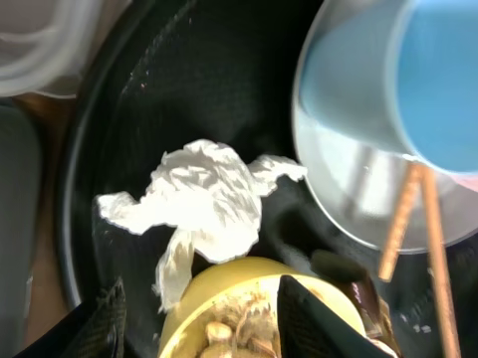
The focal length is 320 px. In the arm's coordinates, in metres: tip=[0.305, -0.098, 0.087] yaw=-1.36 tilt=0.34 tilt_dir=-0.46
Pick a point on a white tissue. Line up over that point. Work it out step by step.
White tissue: pixel (206, 189)
Spot straight below the gripper: (174, 227)
Error right in the image ~ 0.015 m
Error up in the image ~ 0.018 m
Image right, in the arm's axes = (cos(yaw), sin(yaw)) = (cos(-1.36), sin(-1.36)) = (0.209, -0.978)
Image up, in the arm's axes = (-sin(yaw), cos(yaw)) = (0.978, 0.209)
Move = error right * image right + error up * image up = 0.015 * (0.209, -0.978) + 0.018 * (0.978, 0.209) = (0.021, -0.011) m
Goal = tip + move = (0.305, -0.098) + (0.021, -0.011) = (0.326, -0.109) m
Distance to move = sqrt(0.021**2 + (-0.011)**2) = 0.024 m
Lined up to begin with (within 0.02 m)? 0.024 >= 0.02, so no
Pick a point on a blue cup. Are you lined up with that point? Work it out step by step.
Blue cup: pixel (412, 80)
Spot straight below the gripper: (174, 227)
Error right in the image ~ 0.106 m
Error up in the image ~ 0.068 m
Image right, in the arm's axes = (cos(yaw), sin(yaw)) = (cos(-1.36), sin(-1.36)) = (0.209, -0.978)
Image up, in the arm's axes = (-sin(yaw), cos(yaw)) = (0.978, 0.209)
Move = error right * image right + error up * image up = 0.106 * (0.209, -0.978) + 0.068 * (0.978, 0.209) = (0.089, -0.089) m
Goal = tip + move = (0.305, -0.098) + (0.089, -0.089) = (0.394, -0.187) m
Distance to move = sqrt(0.089**2 + (-0.089)**2) = 0.126 m
Lined up (within 0.02 m)? 0.126 >= 0.02, so no
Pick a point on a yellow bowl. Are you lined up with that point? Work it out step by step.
Yellow bowl: pixel (248, 271)
Spot straight below the gripper: (174, 227)
Error right in the image ~ 0.037 m
Error up in the image ~ -0.026 m
Image right, in the arm's axes = (cos(yaw), sin(yaw)) = (cos(-1.36), sin(-1.36)) = (0.209, -0.978)
Image up, in the arm's axes = (-sin(yaw), cos(yaw)) = (0.978, 0.209)
Move = error right * image right + error up * image up = 0.037 * (0.209, -0.978) + (-0.026) * (0.978, 0.209) = (-0.018, -0.042) m
Goal = tip + move = (0.305, -0.098) + (-0.018, -0.042) = (0.287, -0.140) m
Distance to move = sqrt((-0.018)**2 + (-0.042)**2) = 0.046 m
Lined up (within 0.02 m)? 0.046 >= 0.02, so no
